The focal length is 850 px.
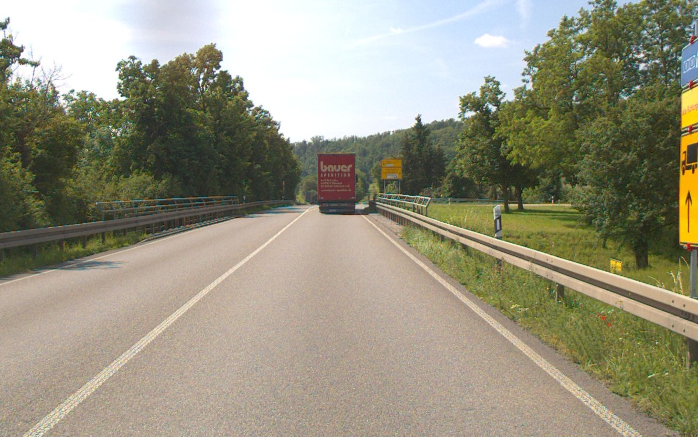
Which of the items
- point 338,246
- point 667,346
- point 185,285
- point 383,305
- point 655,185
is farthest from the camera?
point 655,185

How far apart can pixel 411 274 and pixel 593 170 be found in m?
22.9

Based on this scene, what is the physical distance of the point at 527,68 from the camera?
6643 centimetres

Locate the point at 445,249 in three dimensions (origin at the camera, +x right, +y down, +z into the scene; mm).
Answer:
(2269, 695, 20083)

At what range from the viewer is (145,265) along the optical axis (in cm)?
1842

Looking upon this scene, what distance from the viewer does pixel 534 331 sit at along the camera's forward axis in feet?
31.5

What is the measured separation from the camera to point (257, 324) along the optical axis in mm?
9981

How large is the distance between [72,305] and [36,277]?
5.23 meters

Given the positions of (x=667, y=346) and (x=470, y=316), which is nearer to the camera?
(x=667, y=346)

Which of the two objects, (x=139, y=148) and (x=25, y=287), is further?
(x=139, y=148)

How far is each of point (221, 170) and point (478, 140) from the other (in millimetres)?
26213

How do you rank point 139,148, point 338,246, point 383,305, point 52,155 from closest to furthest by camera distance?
1. point 383,305
2. point 338,246
3. point 52,155
4. point 139,148

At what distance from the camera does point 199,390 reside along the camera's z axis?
21.8 ft

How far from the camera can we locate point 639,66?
215 ft

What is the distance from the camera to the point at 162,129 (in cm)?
5831

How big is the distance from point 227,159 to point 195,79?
9395 mm

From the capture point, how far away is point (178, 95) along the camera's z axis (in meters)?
58.4

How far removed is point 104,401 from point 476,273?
9.89m

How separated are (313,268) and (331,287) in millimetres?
3618

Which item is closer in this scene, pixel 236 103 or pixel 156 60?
pixel 156 60

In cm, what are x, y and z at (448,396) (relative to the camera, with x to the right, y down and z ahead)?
(75, 128, 647)

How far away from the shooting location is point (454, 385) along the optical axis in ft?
22.2

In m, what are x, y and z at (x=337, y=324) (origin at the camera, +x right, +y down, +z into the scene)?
(-0.13, 1.18, 9.97)
